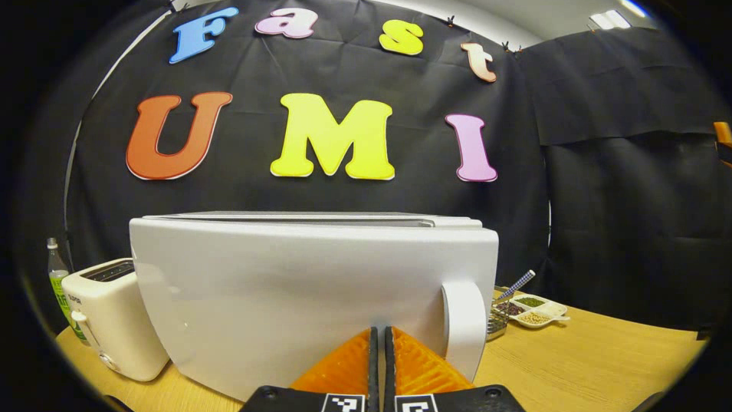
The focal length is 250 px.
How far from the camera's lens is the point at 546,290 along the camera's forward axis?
84.0 centimetres

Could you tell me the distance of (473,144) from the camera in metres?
0.806

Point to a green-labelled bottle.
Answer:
[56,275]

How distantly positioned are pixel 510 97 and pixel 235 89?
114.5 centimetres

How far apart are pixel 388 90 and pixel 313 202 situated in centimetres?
50.5

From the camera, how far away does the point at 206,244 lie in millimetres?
134

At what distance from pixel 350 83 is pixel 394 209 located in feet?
1.641

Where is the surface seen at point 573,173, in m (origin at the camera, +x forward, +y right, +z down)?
(0.769, 0.884, -0.188)

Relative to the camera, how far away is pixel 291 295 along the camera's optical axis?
0.442 feet

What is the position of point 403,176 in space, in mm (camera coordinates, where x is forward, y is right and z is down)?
(739, 114, -102)

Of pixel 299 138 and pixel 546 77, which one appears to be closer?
pixel 299 138

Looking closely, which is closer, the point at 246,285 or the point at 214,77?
the point at 246,285

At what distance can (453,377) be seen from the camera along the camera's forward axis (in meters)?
0.075

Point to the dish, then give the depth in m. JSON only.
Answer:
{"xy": [536, 316], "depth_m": 0.376}

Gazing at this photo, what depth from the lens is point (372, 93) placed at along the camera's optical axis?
751 millimetres

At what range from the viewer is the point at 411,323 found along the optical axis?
0.138m

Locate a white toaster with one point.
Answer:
(113, 316)

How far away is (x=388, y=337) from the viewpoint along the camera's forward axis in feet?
0.399

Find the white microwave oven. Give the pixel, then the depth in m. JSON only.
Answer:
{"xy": [300, 297], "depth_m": 0.135}

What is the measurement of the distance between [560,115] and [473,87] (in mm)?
455

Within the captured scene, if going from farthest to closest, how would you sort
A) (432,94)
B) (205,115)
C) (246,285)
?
(432,94) > (205,115) > (246,285)
